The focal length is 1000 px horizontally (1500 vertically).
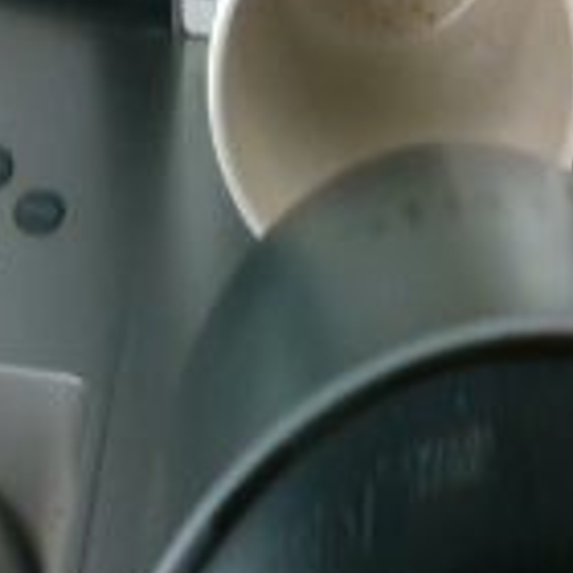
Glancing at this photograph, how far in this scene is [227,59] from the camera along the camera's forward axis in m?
0.26

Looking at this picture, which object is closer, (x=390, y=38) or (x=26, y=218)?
(x=26, y=218)

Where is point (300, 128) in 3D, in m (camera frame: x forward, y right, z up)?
(0.304, 0.004, 0.032)

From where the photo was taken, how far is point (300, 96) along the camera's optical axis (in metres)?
0.31

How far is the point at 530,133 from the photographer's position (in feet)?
0.92

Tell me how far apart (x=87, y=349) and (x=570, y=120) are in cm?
13.5

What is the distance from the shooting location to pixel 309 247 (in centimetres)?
15.0

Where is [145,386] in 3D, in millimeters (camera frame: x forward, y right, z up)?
(273, -38, -18)

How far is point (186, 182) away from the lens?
0.32 meters

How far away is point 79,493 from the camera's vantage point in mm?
256

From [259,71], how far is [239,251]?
3.6 centimetres

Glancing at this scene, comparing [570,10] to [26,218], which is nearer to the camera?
[570,10]

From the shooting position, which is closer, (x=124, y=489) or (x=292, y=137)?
(x=124, y=489)

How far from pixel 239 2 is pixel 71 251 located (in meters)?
0.07

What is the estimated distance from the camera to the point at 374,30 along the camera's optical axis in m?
0.34

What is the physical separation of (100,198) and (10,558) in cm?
7.8

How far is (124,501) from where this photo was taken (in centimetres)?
25.4

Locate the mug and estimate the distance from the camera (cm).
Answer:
(411,34), 33.4 cm
